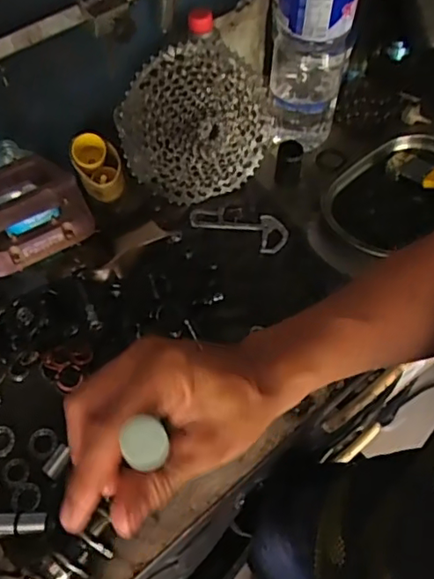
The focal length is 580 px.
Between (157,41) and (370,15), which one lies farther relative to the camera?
(370,15)

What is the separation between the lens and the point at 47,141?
0.705m

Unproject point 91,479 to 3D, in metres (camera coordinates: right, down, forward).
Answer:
(-0.061, 0.091, 0.277)

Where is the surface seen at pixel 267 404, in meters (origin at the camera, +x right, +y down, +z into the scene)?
(0.028, 0.065, 0.333)

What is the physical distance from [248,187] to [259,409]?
0.493 metres

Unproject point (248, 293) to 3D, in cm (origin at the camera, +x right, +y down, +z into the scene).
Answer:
(3.5, 0.3, 67.5)

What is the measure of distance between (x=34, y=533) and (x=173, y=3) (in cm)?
58.7

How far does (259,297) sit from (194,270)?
84mm

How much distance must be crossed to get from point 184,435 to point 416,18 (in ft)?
2.456

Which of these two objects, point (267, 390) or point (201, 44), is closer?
point (267, 390)

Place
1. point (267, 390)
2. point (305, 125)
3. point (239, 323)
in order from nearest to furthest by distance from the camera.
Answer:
point (267, 390)
point (239, 323)
point (305, 125)

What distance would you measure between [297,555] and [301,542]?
0.049 feet

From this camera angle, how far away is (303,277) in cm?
69.9

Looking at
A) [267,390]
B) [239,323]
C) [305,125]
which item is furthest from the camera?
[305,125]

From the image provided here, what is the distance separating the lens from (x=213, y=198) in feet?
2.524

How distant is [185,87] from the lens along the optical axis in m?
0.690

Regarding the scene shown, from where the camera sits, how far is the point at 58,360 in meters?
0.626

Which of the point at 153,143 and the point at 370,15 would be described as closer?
the point at 153,143

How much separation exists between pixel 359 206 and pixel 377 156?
3.54 inches

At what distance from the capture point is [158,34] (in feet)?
2.270

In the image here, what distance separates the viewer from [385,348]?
0.406 m

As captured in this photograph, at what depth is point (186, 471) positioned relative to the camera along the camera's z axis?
0.984 ft

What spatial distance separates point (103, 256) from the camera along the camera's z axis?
69.4 cm
